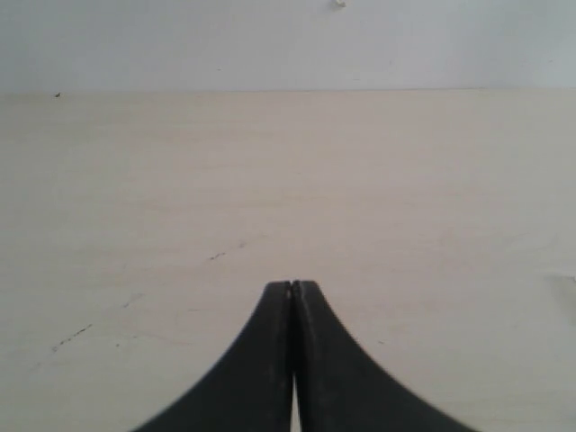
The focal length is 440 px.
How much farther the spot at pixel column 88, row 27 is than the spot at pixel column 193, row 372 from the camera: 12.0 inches.
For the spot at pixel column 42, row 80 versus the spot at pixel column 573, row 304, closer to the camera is the spot at pixel column 573, row 304.
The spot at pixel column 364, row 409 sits 2.5 inches from the camera.
